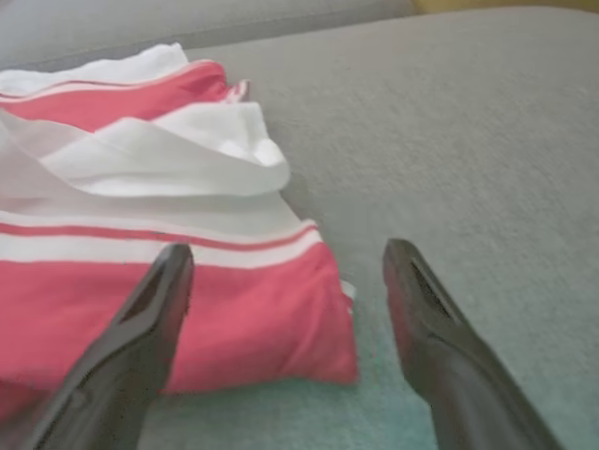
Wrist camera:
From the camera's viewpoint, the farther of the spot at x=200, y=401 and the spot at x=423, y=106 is the spot at x=423, y=106.
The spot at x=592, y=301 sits 15.2 centimeters from the camera.
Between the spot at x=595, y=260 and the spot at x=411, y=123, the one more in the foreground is the spot at x=595, y=260.
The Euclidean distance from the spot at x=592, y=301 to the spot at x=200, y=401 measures 12.4 centimeters.
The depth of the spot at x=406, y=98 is 25.2 centimeters.
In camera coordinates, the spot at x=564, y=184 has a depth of 19.3 centimeters.
